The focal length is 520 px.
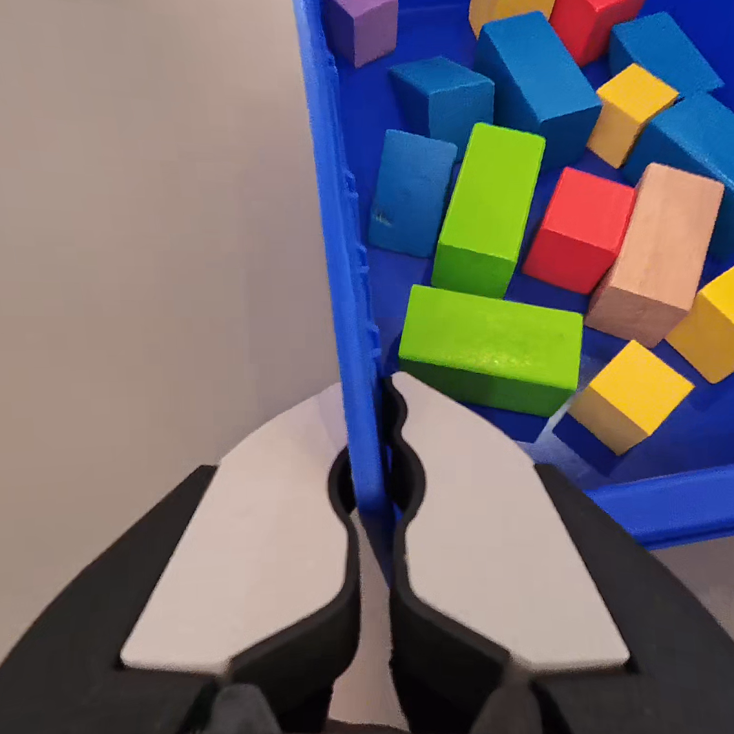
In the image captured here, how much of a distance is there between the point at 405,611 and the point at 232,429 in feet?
0.540

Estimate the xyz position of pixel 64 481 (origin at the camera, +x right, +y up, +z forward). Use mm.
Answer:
(-125, -49, 217)

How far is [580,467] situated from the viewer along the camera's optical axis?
186 millimetres

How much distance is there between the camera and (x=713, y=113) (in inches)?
8.50

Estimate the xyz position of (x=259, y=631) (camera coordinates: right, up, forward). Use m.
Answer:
(-0.014, -0.034, 0.064)

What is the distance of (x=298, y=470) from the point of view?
9.2 centimetres

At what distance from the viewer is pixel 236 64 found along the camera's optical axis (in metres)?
0.306

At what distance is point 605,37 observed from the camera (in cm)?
26.2

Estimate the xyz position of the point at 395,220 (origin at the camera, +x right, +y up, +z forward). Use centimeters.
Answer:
(1.2, 5.8, 22.1)

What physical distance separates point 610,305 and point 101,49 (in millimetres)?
313

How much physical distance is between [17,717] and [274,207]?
0.238 metres

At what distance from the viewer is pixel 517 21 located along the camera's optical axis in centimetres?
23.9

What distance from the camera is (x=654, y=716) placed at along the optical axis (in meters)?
0.053

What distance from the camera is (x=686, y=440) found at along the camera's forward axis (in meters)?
0.190

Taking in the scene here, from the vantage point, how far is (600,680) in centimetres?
5.7
